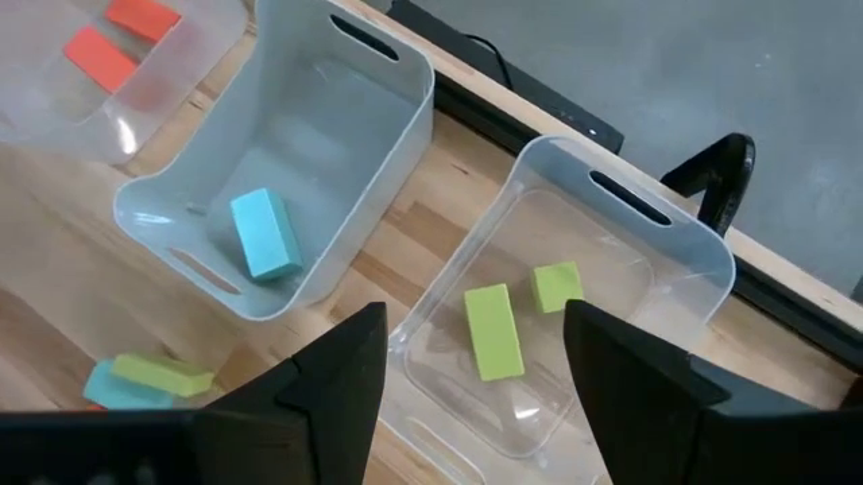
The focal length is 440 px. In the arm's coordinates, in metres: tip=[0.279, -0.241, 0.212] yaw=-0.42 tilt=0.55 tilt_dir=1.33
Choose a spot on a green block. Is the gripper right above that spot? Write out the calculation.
Green block: pixel (495, 345)
Spot straight below the gripper: (486, 322)
Offset right in the image ≈ 0.007 m
Offset up in the image ≈ -0.016 m
Image right, in the arm's axes = (cos(yaw), sin(yaw)) = (cos(-0.42), sin(-0.42)) = (0.913, -0.408)
Image up, in the arm's axes = (-sin(yaw), cos(yaw)) = (0.408, 0.913)
Move = offset right × image right + offset up × image up = 0.007 × (0.913, -0.408) + (-0.016) × (0.408, 0.913) = (0.000, -0.017) m
Target = tip + move = (0.279, -0.241) + (0.000, -0.017) = (0.279, -0.258) m
Length of the move = √(0.000² + (-0.017)²) = 0.017 m
Lined up (within 0.02 m)? 0.017 < 0.02, so yes
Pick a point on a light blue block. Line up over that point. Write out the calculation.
Light blue block: pixel (262, 221)
Spot straight below the gripper: (486, 322)
Offset right in the image ≈ -0.159 m
Offset up in the image ≈ 0.070 m
Image right, in the arm's axes = (cos(yaw), sin(yaw)) = (cos(-0.42), sin(-0.42)) = (0.913, -0.408)
Image up, in the arm's axes = (-sin(yaw), cos(yaw)) = (0.408, 0.913)
Move = offset right × image right + offset up × image up = -0.159 × (0.913, -0.408) + 0.070 × (0.408, 0.913) = (-0.117, 0.129) m
Target = tip + move = (0.279, -0.241) + (-0.117, 0.129) = (0.162, -0.112) m
Length of the move = √((-0.117)² + 0.129²) = 0.174 m
Lined up already (within 0.02 m)? 0.174 ≥ 0.02, so no
